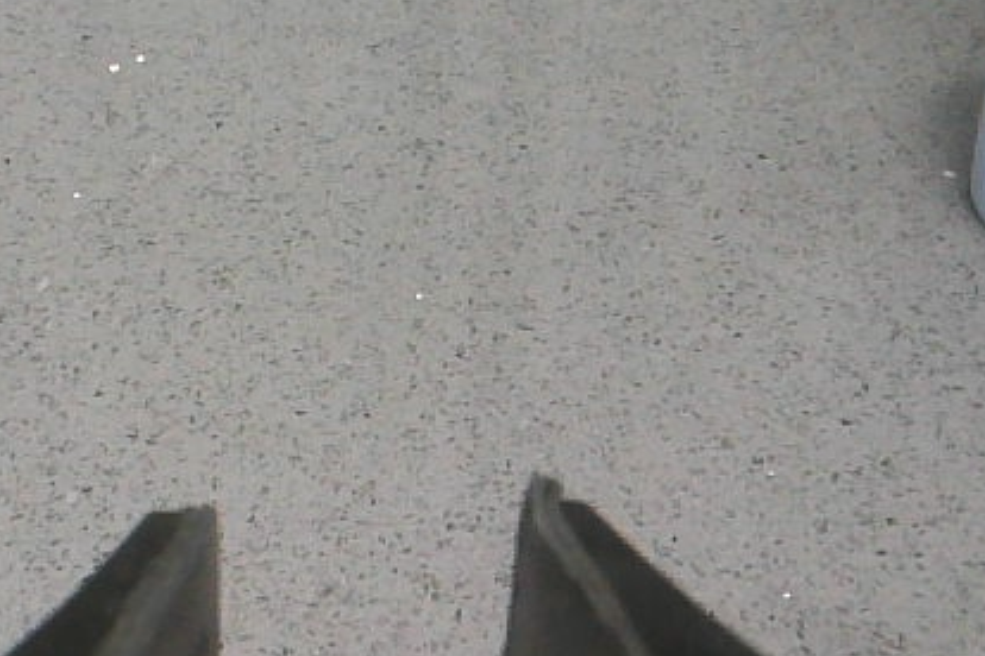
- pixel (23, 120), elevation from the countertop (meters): 0.000
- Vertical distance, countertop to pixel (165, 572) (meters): 0.204
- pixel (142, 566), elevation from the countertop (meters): 0.204
